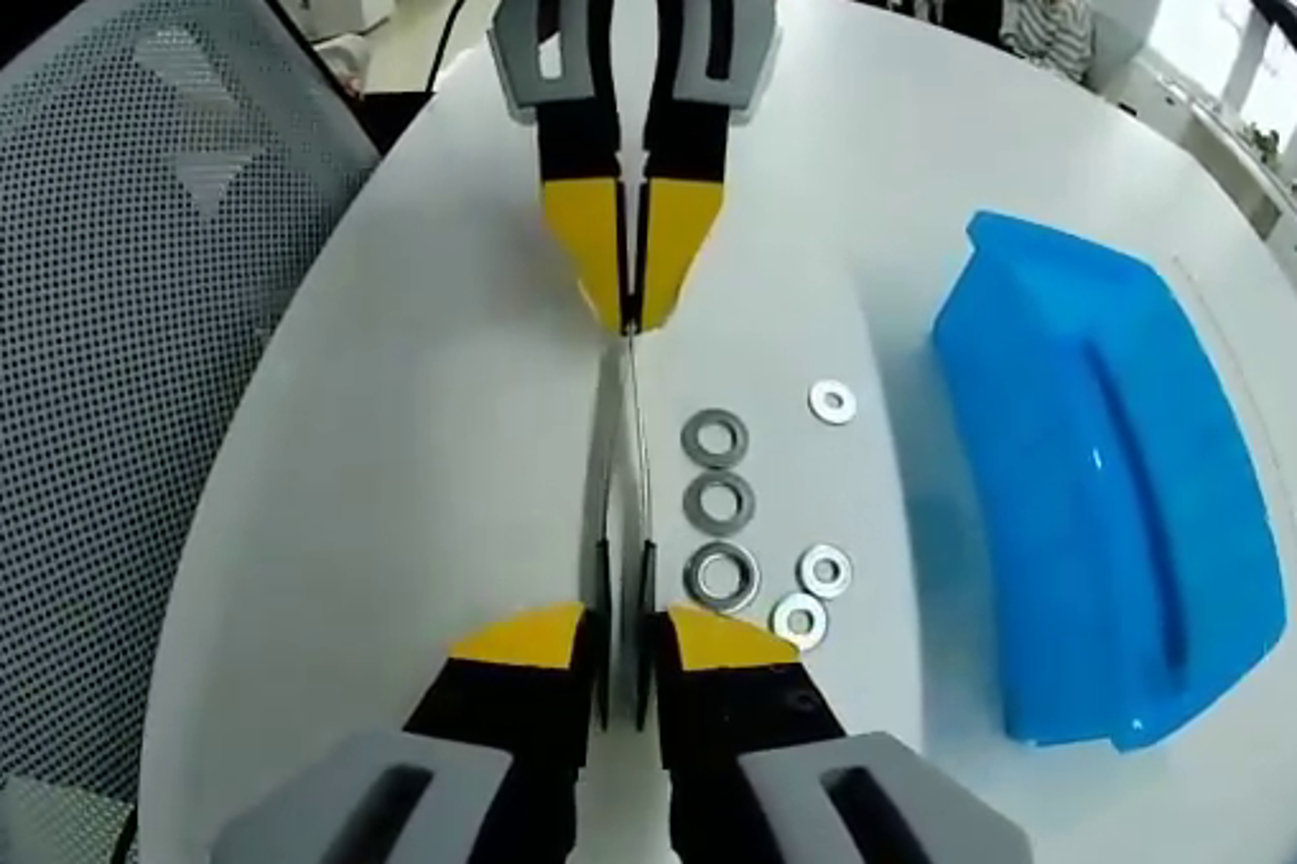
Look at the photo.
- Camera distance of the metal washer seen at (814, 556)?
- about 13.3cm
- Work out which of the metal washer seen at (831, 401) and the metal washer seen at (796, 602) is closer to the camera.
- the metal washer seen at (796, 602)
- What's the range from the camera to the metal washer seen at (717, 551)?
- about 13.3cm
